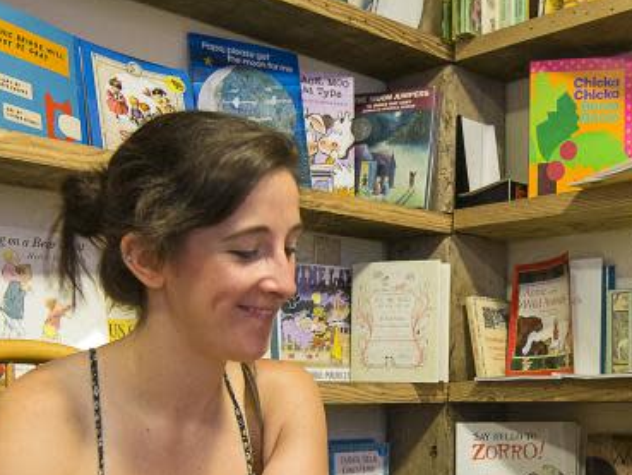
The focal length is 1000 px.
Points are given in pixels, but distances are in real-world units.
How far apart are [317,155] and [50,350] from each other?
3.08 feet

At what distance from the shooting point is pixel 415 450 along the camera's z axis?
2433 mm

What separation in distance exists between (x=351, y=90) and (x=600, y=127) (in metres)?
0.61

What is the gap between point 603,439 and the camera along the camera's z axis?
2221mm

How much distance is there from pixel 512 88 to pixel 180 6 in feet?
2.88

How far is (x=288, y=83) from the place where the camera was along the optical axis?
2.44 meters

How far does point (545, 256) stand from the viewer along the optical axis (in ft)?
8.21

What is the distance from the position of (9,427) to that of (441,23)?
1.70 meters

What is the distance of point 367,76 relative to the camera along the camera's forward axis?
2.72 meters

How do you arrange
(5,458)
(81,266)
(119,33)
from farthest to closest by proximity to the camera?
(119,33) > (81,266) > (5,458)

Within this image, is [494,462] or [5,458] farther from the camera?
[494,462]

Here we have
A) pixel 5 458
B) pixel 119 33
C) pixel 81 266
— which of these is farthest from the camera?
pixel 119 33

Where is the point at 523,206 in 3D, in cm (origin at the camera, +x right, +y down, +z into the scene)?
(47, -7, 224)

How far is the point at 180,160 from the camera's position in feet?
4.16

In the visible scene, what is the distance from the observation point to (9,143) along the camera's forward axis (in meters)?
1.82

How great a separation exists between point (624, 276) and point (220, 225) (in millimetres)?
1359

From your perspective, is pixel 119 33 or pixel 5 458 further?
pixel 119 33

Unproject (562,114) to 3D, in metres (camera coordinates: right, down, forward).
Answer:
(0.57, -0.29, 2.31)

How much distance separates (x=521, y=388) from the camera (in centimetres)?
218

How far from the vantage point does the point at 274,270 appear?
1258 millimetres

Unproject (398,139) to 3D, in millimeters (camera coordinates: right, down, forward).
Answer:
(209, -239, 2521)

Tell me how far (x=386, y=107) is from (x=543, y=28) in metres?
0.45

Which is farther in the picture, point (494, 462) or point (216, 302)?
point (494, 462)
